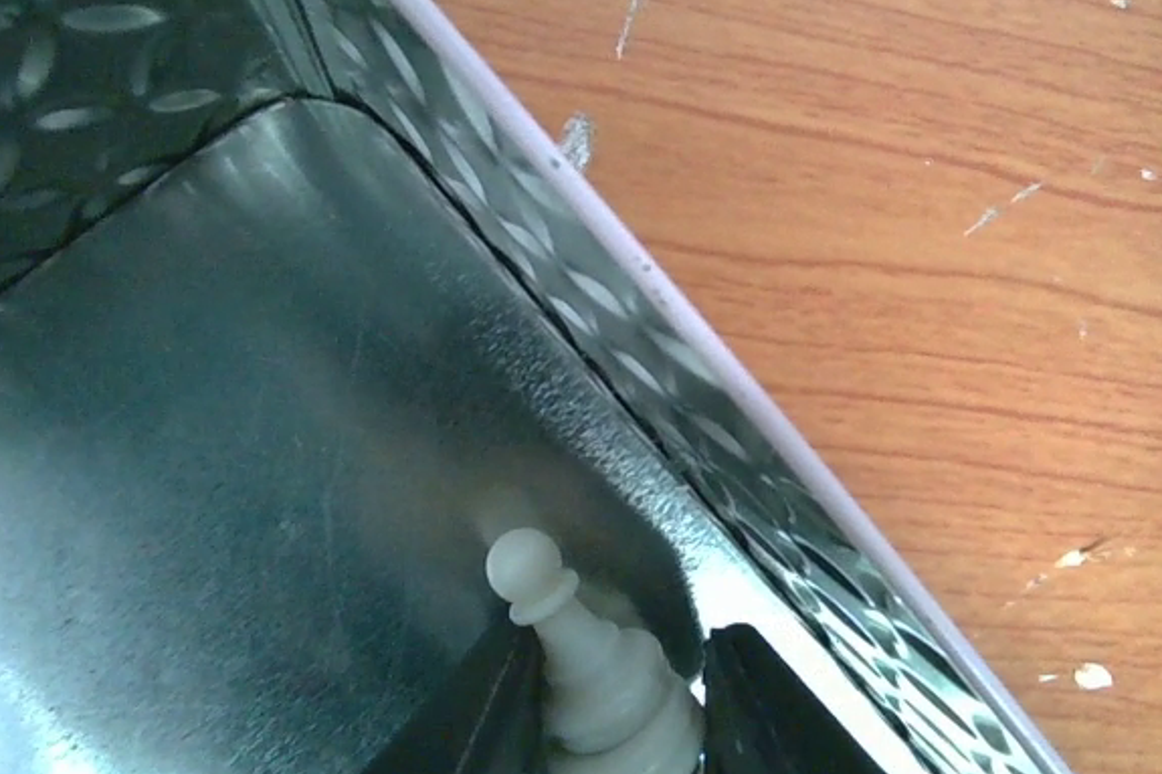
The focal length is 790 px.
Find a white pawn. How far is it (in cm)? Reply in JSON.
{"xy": [625, 722], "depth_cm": 8.8}
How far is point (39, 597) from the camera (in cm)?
8.9
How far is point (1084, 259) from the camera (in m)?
0.120
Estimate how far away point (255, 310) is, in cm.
9.4
